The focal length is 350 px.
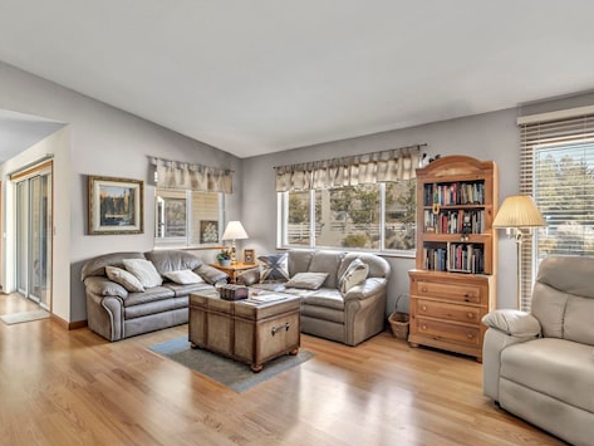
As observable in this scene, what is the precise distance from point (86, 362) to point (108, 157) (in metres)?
2.69

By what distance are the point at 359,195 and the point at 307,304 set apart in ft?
5.71

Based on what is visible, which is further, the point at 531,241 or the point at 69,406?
the point at 531,241

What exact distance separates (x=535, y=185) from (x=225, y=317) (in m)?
3.32

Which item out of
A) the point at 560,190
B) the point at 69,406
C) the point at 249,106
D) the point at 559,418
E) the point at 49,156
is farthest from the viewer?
the point at 49,156

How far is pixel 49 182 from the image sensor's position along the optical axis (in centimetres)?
532

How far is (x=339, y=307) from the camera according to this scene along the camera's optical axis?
148 inches

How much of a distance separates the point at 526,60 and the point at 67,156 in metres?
5.14

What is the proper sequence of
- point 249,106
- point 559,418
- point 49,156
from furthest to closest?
1. point 49,156
2. point 249,106
3. point 559,418

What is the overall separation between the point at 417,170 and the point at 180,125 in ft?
11.5

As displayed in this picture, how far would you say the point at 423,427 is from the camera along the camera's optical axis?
2.14 m

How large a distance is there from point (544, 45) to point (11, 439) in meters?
4.41

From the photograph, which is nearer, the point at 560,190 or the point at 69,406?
the point at 69,406

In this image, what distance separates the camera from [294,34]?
282cm

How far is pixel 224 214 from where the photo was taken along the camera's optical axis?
645 cm

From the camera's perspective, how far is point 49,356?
3.70 m

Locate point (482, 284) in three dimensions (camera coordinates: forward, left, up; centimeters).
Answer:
(314, -178, -59)

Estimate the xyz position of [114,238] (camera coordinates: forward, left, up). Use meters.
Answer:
(5.05, 2.42, -0.21)

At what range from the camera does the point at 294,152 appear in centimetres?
569

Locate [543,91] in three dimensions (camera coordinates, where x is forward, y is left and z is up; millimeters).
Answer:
(3027, -2294, 1227)

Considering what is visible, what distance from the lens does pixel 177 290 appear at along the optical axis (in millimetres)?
4654

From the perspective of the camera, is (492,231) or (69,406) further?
(492,231)

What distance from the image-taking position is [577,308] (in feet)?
7.70
